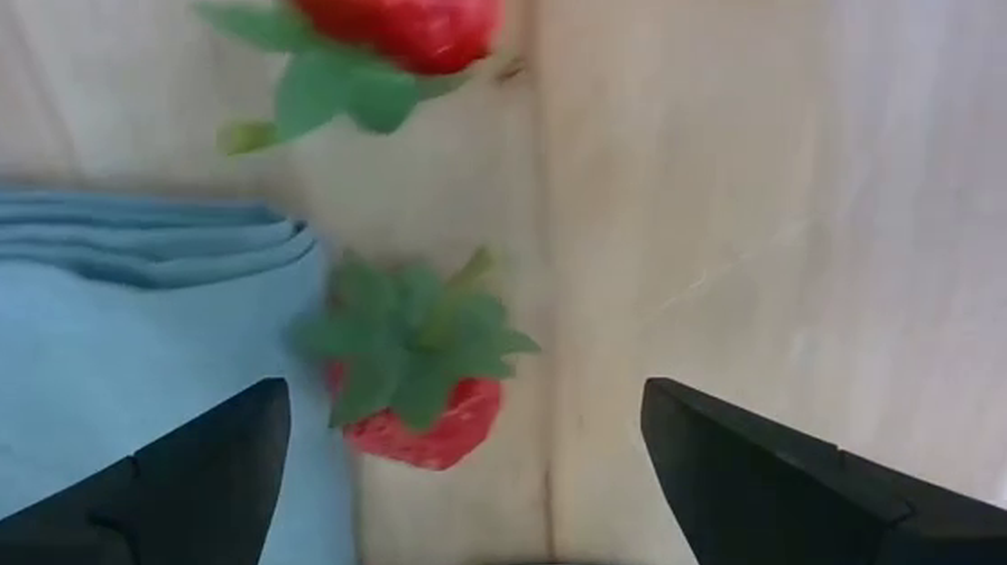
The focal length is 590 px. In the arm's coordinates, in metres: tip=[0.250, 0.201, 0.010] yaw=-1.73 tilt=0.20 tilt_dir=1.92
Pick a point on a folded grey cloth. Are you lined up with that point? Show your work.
Folded grey cloth: pixel (51, 342)
Spot straight below the gripper: (484, 401)
Offset right in the image ≈ -0.080 m
Offset up in the image ≈ 0.011 m
Image right, in the arm's axes = (cos(yaw), sin(yaw)) = (cos(-1.73), sin(-1.73)) = (-0.159, -0.987)
Image up, in the arm's axes = (-sin(yaw), cos(yaw)) = (0.987, -0.159)
Move = offset right * image right + offset up * image up = -0.080 * (-0.159, -0.987) + 0.011 * (0.987, -0.159) = (0.024, 0.077) m
Target = tip + move = (0.250, 0.201) + (0.024, 0.077) = (0.274, 0.278) m
Distance to move = sqrt(0.024^2 + 0.077^2) = 0.081 m
Lined up (within 0.02 m)? 0.081 >= 0.02, so no
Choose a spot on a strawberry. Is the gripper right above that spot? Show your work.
Strawberry: pixel (415, 387)
Spot straight below the gripper: (484, 401)
Offset right in the image ≈ -0.011 m
Offset up in the image ≈ 0.007 m
Image right, in the arm's axes = (cos(yaw), sin(yaw)) = (cos(-1.73), sin(-1.73)) = (-0.159, -0.987)
Image up, in the arm's axes = (-sin(yaw), cos(yaw)) = (0.987, -0.159)
Move = offset right * image right + offset up * image up = -0.011 * (-0.159, -0.987) + 0.007 * (0.987, -0.159) = (0.009, 0.010) m
Target = tip + move = (0.250, 0.201) + (0.009, 0.010) = (0.259, 0.211) m
Distance to move = sqrt(0.009^2 + 0.010^2) = 0.013 m
Lined up (within 0.02 m)? 0.013 < 0.02, so yes
